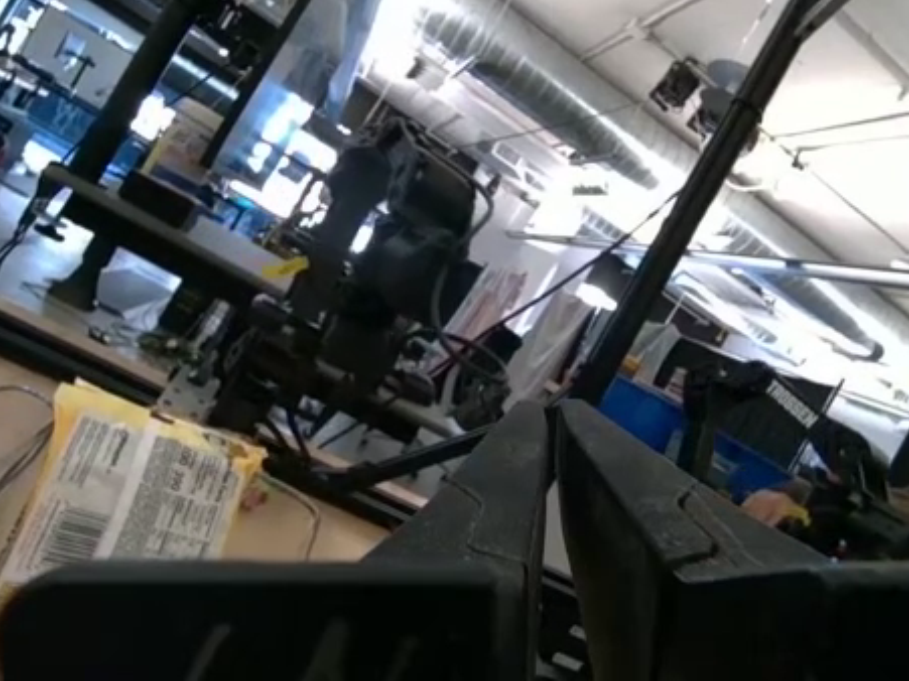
**Needed: the hand-frame displacement taking the fingertips to the yellow Maruchan packet. I need it in m. Roughly is fine.**
0.20 metres left, 0.14 metres down and 0.21 metres forward from the fingertips.

